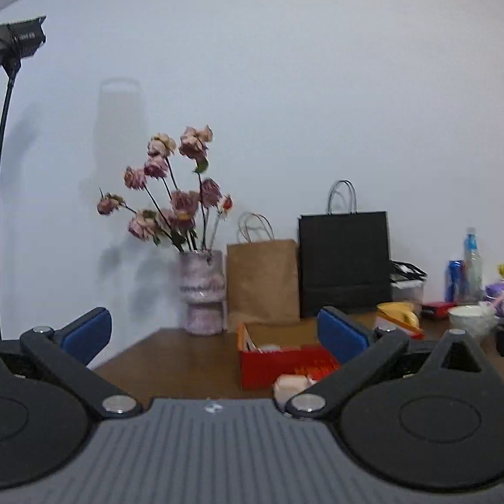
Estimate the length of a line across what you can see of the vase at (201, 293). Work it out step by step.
Real size ≈ 12.2 cm
Edge pixels: (180, 293), (224, 293)
Apparent size = 224 − 180 = 44 px
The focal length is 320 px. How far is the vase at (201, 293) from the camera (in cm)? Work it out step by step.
Distance = focal length × real size / apparent size = 320 × 12.2 / 44 = 88.7 cm
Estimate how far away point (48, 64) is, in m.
1.201
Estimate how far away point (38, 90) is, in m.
1.198
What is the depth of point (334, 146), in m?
0.938
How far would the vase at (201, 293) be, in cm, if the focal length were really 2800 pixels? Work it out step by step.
Distance = focal length × real size / apparent size = 2800 × 12.2 / 44 = 776.4 cm
